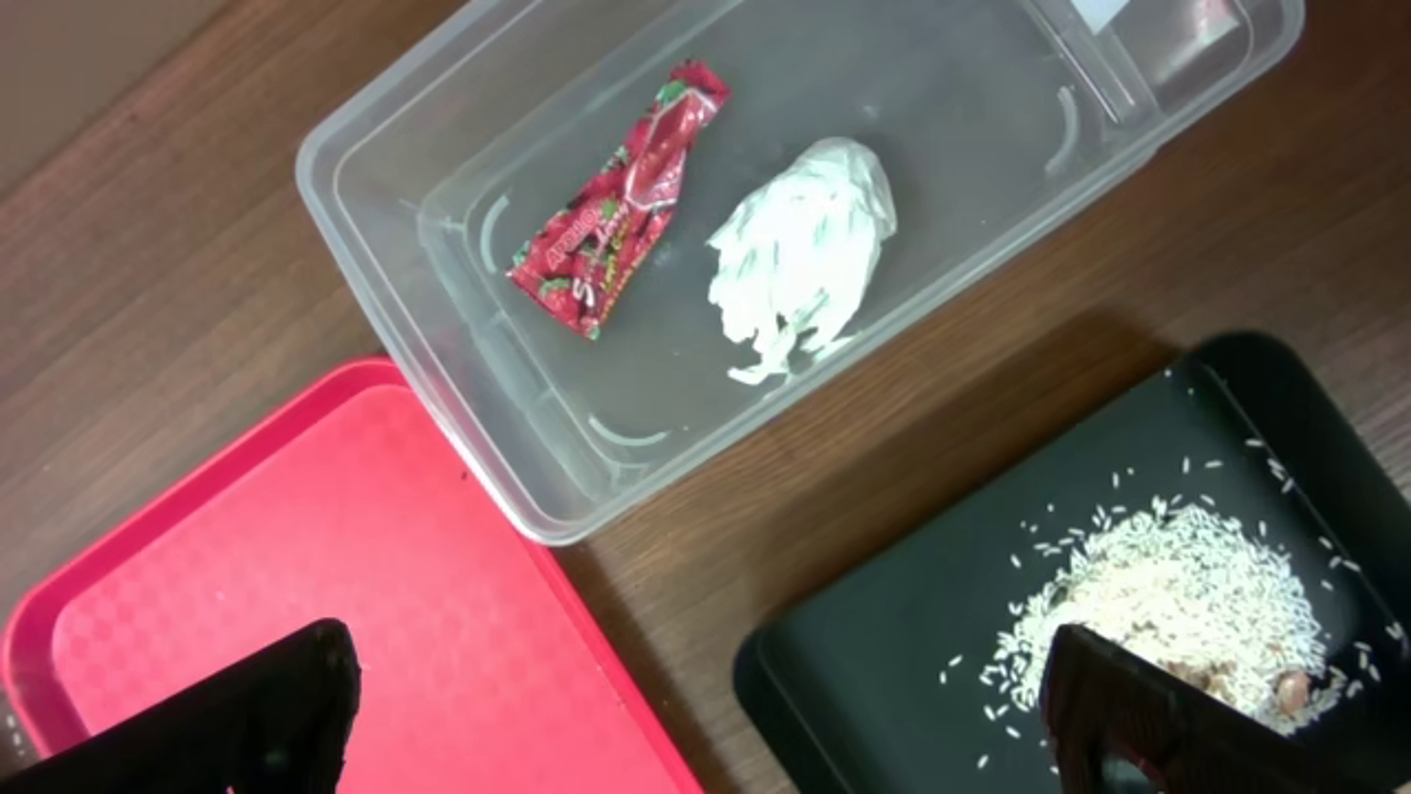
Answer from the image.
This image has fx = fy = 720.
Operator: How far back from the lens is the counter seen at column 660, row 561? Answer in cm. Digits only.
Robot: 35.6
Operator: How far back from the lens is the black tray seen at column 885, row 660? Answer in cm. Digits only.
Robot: 33.9
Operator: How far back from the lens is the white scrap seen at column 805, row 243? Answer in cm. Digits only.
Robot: 31.7
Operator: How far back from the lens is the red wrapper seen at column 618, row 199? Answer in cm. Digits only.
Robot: 33.9
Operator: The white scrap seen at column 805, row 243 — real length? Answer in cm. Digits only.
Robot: 10.3
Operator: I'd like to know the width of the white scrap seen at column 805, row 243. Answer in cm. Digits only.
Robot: 7.2
